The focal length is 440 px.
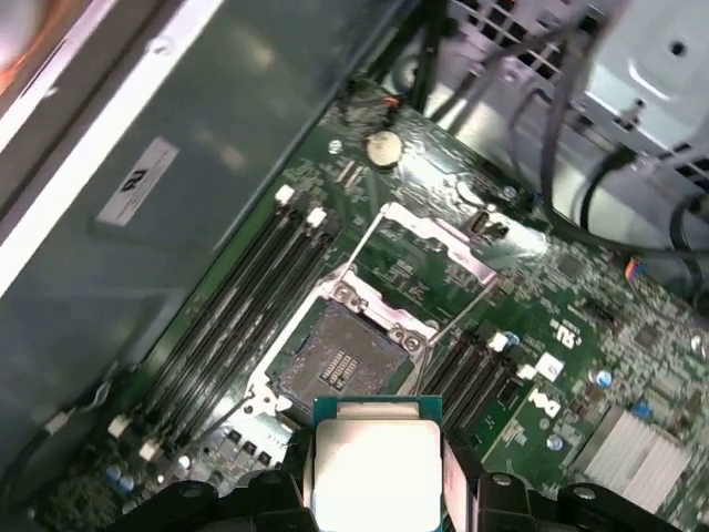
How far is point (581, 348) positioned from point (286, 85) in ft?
0.677

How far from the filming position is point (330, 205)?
246 mm

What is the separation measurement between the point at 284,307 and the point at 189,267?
0.175 ft

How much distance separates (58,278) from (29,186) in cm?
4.3

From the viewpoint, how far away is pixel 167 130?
0.131 metres

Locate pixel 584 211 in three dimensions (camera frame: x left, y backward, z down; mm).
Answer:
(-133, -251, -34)

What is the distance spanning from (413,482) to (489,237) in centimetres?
14.4

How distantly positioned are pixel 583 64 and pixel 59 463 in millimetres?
308

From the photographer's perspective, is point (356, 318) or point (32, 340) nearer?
point (32, 340)

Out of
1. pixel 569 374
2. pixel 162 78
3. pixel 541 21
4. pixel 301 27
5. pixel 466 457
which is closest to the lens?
pixel 162 78

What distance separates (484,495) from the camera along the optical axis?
102 mm

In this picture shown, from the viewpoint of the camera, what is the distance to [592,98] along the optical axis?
0.168m

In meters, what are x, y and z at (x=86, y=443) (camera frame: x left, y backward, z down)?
(0.146, -0.239, 0.095)

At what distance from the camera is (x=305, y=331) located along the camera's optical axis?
0.241 metres

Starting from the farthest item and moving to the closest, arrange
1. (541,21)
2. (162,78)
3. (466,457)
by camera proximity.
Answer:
(541,21), (466,457), (162,78)

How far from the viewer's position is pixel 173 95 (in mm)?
122

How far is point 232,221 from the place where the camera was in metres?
0.233

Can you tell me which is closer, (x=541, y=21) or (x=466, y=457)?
(x=466, y=457)

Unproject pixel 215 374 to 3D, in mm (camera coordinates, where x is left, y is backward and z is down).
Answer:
(75, -241, 57)

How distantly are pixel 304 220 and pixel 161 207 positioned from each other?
0.092m

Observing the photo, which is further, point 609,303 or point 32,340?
point 609,303

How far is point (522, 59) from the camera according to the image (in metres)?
0.252

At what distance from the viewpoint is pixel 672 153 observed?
9.60 inches
